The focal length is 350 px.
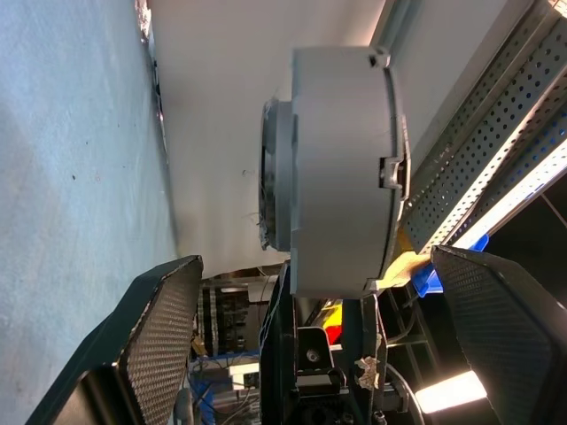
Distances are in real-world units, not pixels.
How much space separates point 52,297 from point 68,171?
0.298ft

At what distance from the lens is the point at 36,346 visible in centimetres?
18.3

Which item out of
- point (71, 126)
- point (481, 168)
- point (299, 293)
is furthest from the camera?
point (481, 168)

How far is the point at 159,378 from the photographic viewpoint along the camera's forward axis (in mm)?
73

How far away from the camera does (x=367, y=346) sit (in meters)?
0.150

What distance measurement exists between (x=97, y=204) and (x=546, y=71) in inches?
26.29

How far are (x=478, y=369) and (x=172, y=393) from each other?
0.072 metres

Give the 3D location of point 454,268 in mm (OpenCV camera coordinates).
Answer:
(45, 14, 93)

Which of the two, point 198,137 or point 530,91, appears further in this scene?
point 198,137

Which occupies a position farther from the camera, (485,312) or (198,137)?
(198,137)

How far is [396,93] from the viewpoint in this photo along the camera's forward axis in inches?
3.51

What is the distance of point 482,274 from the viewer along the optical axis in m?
0.080

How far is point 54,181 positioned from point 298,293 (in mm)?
195

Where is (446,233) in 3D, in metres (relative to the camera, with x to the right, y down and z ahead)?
(0.426, 0.047, 0.916)

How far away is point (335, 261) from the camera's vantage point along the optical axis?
0.317 feet

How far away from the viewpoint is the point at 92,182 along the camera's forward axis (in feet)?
0.983

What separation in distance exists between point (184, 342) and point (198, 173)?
0.786 meters

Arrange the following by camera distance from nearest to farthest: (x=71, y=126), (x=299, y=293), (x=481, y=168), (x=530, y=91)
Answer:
(x=299, y=293) < (x=71, y=126) < (x=530, y=91) < (x=481, y=168)

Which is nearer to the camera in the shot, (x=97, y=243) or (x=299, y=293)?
(x=299, y=293)

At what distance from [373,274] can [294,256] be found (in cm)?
2.4

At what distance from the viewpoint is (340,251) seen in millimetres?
95

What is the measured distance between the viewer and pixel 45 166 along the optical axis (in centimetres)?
21.0

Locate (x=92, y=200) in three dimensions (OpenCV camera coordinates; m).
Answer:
(-0.163, -0.013, 0.297)
